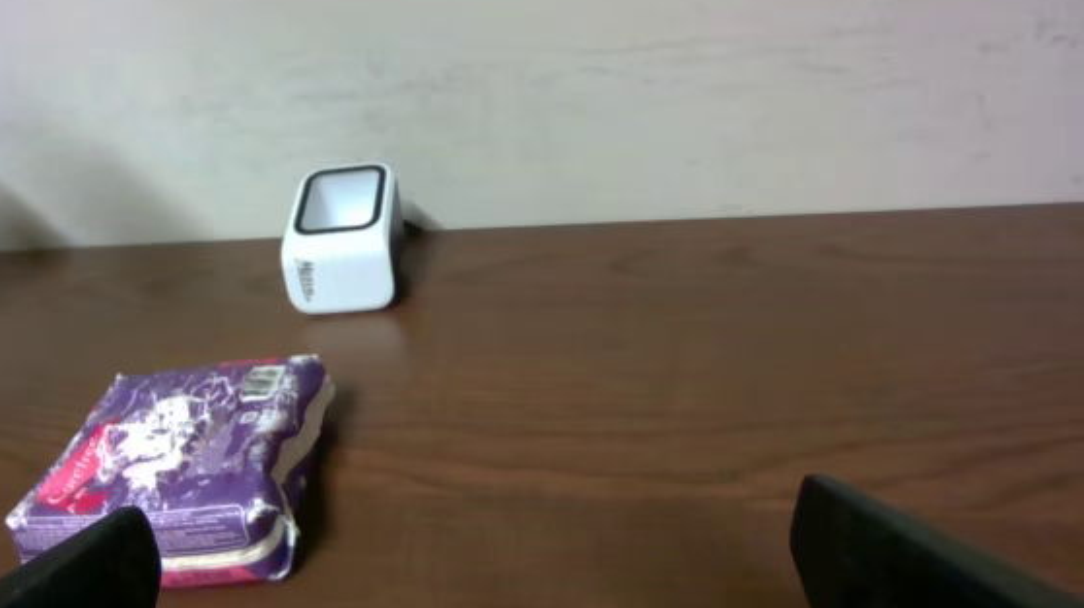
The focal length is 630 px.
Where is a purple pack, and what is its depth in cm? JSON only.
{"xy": [193, 445], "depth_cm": 30.0}
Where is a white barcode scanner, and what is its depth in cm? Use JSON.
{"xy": [342, 232], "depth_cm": 49.5}
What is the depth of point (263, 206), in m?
0.67
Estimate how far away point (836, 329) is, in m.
0.41
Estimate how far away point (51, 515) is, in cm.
27.7
